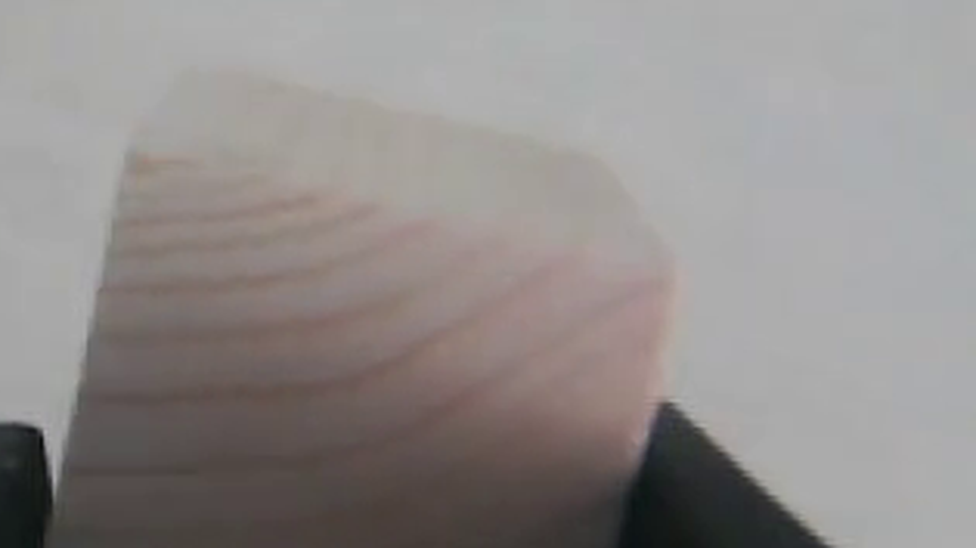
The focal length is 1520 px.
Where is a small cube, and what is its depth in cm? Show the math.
Location: (370, 394)
Edge pixels: (84, 361), (628, 483)
Span in pixels = √((628 - 84)² + (483 - 361)²) = 558 px
Actual span ≈ 3.8 cm
Distance = focal length × actual span / span in pixels = 1520 × 3.8 / 558 = 10.4 cm
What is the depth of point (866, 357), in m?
0.263
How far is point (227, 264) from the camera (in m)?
0.105
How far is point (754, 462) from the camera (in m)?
0.265
